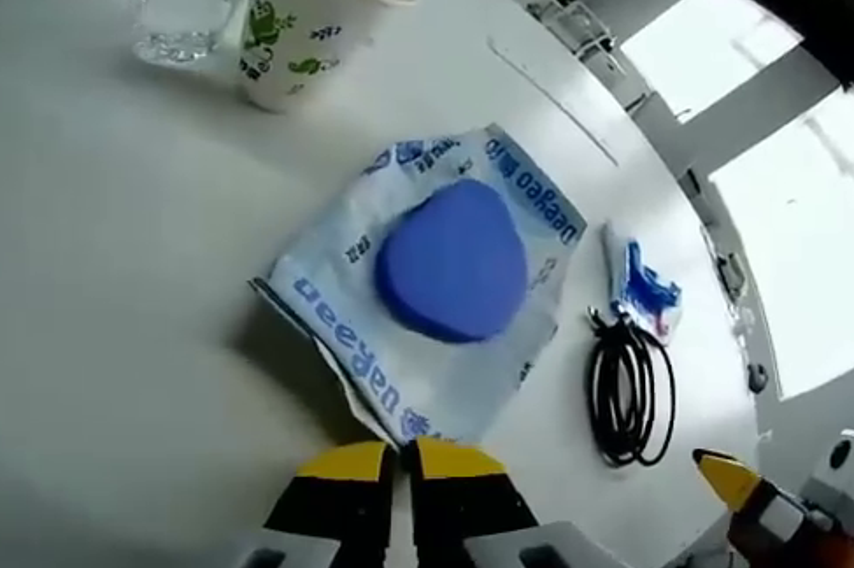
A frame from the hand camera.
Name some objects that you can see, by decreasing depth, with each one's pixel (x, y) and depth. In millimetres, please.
1. coiled black cable: [619, 386], 246 mm
2. small blue white packet: [404, 384], 138 mm

